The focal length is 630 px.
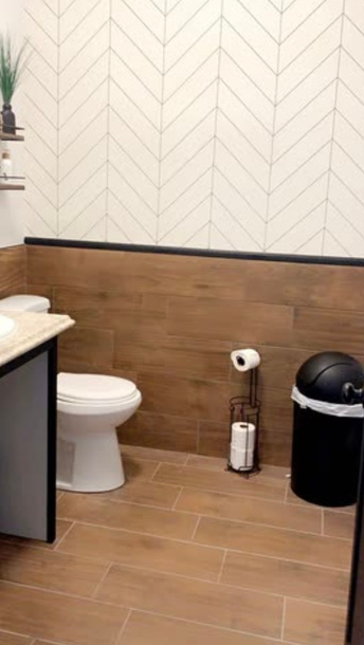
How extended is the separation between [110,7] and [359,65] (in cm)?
119

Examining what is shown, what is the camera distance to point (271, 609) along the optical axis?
212 cm

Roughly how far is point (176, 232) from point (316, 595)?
1.71 meters

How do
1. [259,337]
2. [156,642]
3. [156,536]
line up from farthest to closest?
[259,337] → [156,536] → [156,642]

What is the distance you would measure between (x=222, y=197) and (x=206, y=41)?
718 millimetres

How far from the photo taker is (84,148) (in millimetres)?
3099

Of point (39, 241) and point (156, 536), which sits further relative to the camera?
point (39, 241)

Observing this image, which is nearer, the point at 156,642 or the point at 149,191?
the point at 156,642

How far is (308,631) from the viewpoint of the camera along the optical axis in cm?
203

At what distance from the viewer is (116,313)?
3.22 meters

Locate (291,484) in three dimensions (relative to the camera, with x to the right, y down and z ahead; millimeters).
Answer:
(500, 741, 2958)

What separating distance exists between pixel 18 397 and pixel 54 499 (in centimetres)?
41

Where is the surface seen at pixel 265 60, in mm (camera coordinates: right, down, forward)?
(380, -1196, 2856)

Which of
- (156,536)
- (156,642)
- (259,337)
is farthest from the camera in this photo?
(259,337)

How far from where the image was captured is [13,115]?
283 cm

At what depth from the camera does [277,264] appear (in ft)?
9.88

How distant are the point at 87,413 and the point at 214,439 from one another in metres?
0.82

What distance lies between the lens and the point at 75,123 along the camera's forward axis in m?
3.08

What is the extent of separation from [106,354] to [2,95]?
1.35 meters

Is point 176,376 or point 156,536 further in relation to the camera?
point 176,376

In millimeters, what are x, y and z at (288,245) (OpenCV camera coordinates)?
(504, -365, 3012)

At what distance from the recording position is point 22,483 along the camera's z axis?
241 centimetres

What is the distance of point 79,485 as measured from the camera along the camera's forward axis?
281 centimetres
